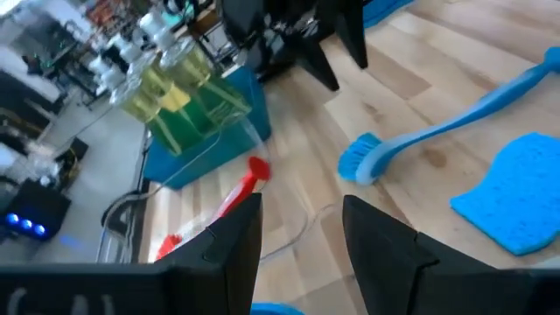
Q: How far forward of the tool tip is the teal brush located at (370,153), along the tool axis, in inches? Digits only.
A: 9
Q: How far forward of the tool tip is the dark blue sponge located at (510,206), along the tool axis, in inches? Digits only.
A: 5
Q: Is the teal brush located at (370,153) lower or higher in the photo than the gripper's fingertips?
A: higher
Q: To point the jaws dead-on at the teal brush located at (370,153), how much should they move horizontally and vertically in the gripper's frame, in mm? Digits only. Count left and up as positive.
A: (-94, -52)
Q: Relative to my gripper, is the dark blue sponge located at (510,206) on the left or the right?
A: right
